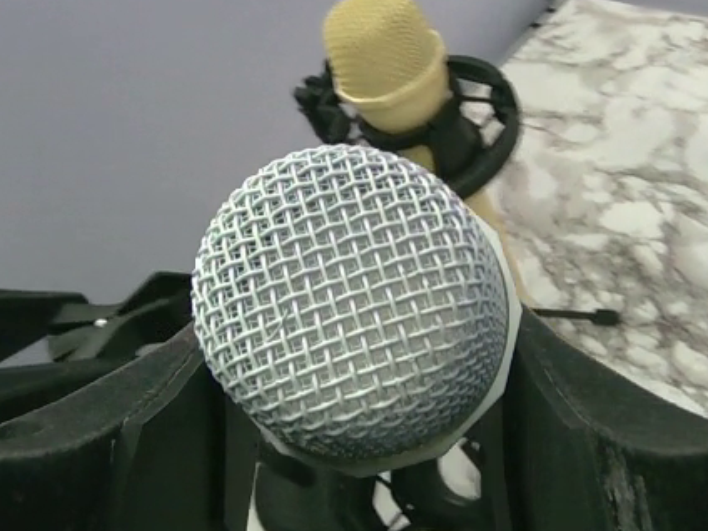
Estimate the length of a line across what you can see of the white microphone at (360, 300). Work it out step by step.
Physical span ≈ 4.5 cm
Opposite edges: (247, 414), (459, 202)
Apparent span = √((459 − 247)² + (414 − 202)²) = 300 px
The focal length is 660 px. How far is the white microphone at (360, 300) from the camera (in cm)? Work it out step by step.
Distance = focal length × physical span ÷ apparent span = 660 × 4.5 ÷ 300 = 9.9 cm
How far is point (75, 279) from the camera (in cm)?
62.1
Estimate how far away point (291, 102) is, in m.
0.69
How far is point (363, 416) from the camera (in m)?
0.09
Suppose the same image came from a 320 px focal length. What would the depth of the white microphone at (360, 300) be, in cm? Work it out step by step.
Distance = focal length × physical span ÷ apparent span = 320 × 4.5 ÷ 300 = 4.8 cm
